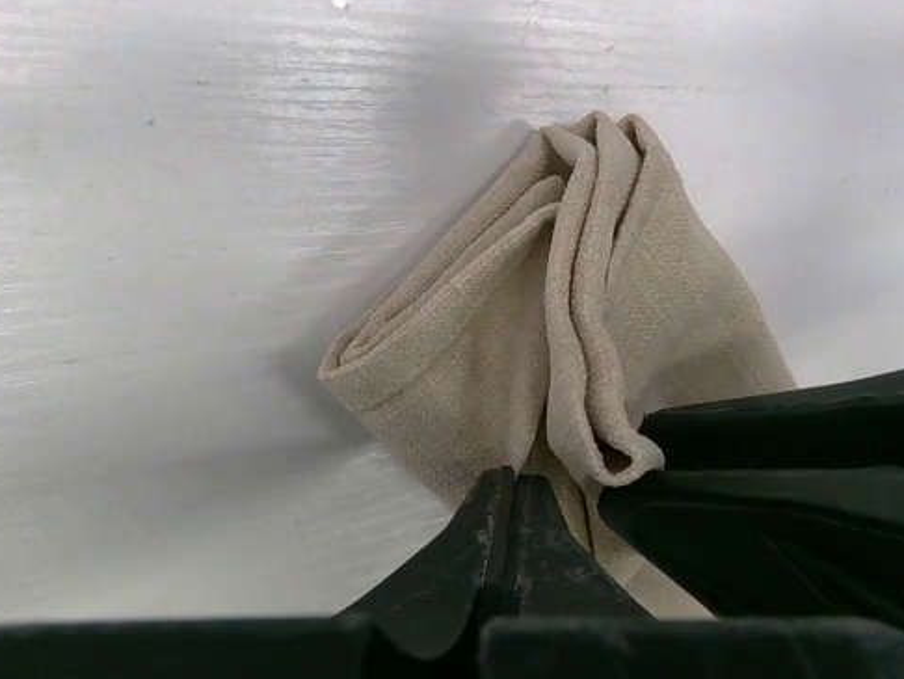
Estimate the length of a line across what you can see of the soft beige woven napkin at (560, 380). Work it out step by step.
Physical span ≈ 8.3 cm
Edges: (447, 497), (706, 230)
Span in pixels = √((706 - 447)² + (497 - 230)²) = 372 px
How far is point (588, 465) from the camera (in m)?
0.136
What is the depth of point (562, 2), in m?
0.159
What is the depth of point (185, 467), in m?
0.147
